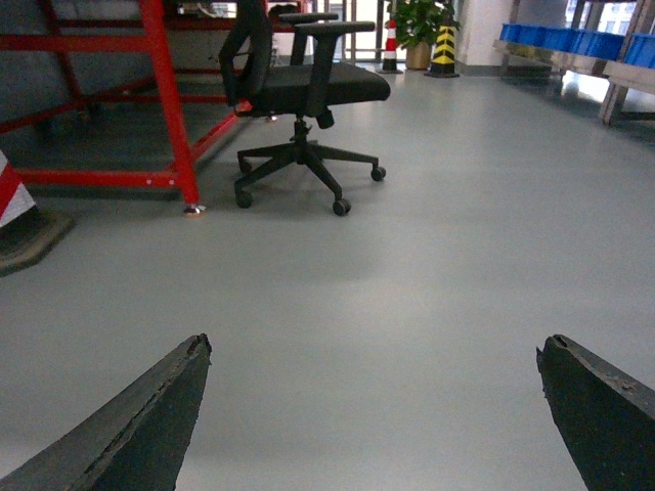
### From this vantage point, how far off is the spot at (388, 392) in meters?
0.81

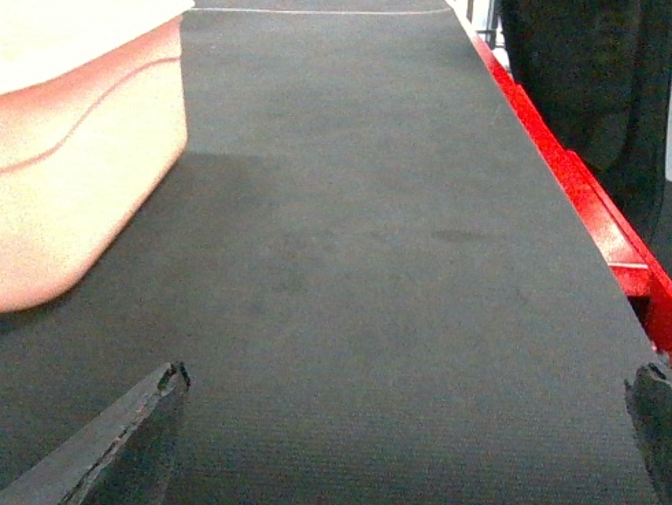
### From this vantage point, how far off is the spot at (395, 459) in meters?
0.25

